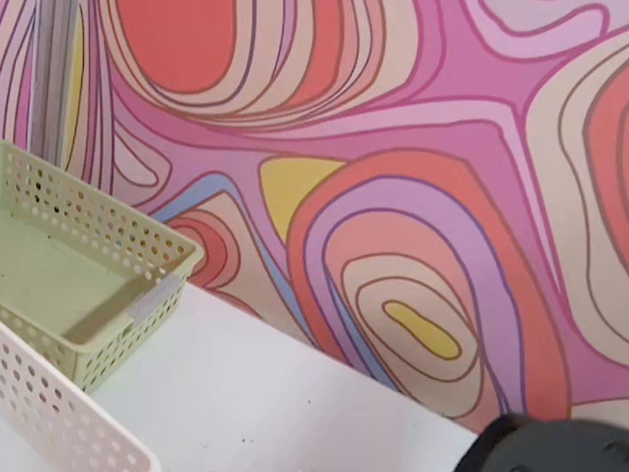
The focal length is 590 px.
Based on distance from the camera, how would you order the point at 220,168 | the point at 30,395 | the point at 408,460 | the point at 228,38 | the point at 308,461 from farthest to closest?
1. the point at 220,168
2. the point at 228,38
3. the point at 408,460
4. the point at 308,461
5. the point at 30,395

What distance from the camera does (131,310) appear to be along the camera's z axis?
487 millimetres

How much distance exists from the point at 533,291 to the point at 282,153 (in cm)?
28.6

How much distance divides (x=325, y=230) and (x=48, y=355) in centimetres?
35.1

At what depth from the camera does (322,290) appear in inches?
28.55

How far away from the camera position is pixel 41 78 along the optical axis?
704 millimetres

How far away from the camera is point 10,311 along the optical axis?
437 mm

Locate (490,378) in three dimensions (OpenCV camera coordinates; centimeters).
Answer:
(18.4, 14.9, 70.6)

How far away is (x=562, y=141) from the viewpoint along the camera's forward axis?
600mm

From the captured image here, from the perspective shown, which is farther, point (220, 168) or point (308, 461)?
point (220, 168)

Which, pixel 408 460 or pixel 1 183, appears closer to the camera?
pixel 408 460

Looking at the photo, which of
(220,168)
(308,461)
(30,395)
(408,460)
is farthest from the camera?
(220,168)

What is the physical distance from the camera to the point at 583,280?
64.0cm

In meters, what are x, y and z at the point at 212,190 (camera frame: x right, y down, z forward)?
(-0.128, -0.051, 0.718)

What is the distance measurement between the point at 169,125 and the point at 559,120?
397 millimetres

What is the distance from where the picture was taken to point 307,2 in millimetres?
614

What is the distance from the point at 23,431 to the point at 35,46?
1.500ft

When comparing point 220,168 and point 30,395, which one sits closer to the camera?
point 30,395

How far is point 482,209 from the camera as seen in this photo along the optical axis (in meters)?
0.640

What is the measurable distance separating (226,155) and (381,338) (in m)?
0.271

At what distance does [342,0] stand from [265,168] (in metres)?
0.179

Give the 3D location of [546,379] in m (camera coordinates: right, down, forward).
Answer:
(0.234, 0.145, 0.688)

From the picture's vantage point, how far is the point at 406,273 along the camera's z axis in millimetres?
686
